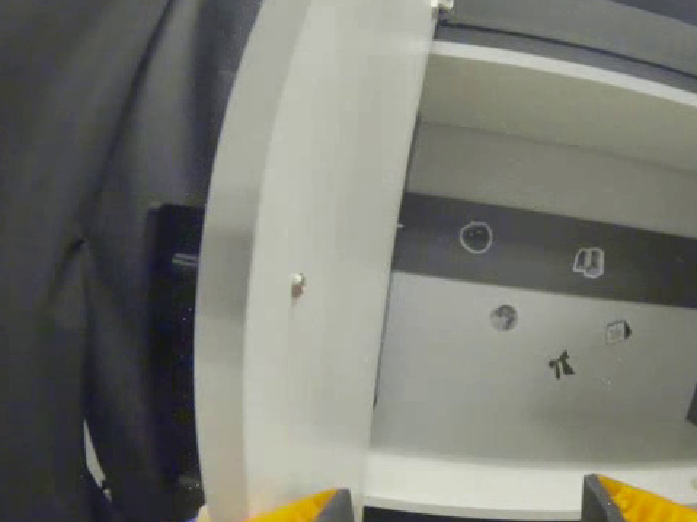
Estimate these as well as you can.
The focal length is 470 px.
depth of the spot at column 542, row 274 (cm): 58.5
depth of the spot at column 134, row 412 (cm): 93.8
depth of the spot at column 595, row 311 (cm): 57.3
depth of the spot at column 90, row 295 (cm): 93.7
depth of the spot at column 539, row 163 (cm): 57.3
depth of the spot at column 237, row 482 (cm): 12.4
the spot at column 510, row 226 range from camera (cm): 58.9
